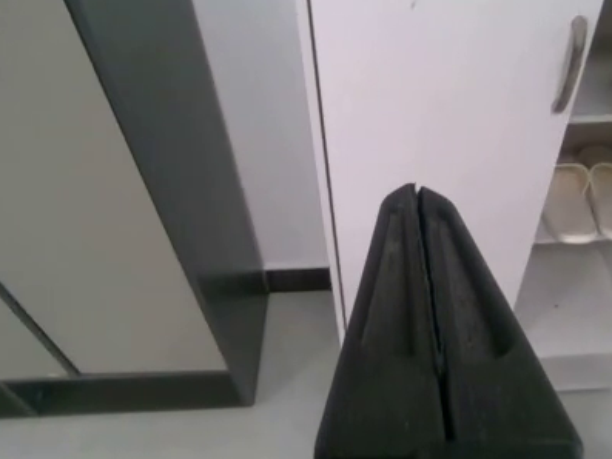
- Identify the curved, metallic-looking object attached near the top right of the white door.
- It is a door handle.
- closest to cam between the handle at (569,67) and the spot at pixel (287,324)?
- the handle at (569,67)
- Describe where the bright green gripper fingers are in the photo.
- The gripper fingers are black, not green, and they are at the bottom of the photo, right of centre.
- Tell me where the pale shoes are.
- On a shelf in the white cabinet.
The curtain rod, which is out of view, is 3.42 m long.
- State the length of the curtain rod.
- The curtain rod is 3.42 m long.
